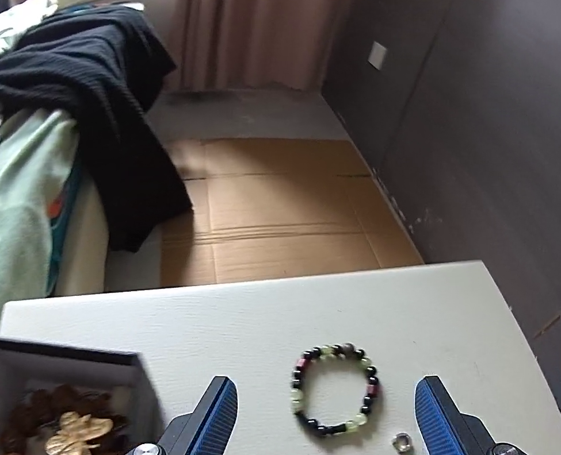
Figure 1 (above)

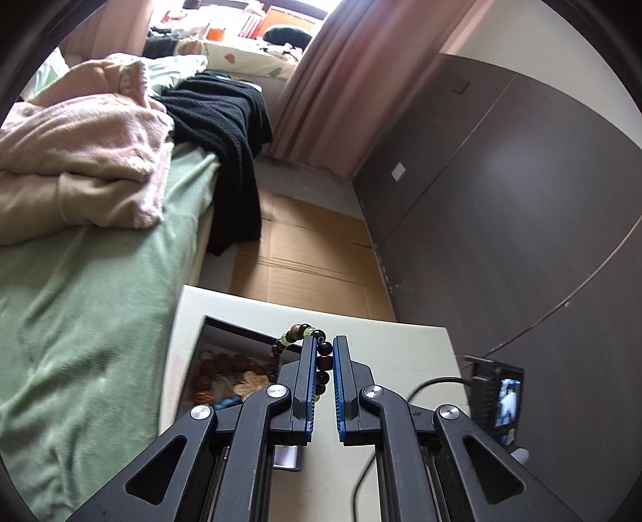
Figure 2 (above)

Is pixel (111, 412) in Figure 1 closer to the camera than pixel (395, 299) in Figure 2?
yes
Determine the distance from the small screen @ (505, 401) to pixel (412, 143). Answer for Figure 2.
approx. 1.315 meters
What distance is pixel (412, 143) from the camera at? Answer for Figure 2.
approx. 1.112 meters
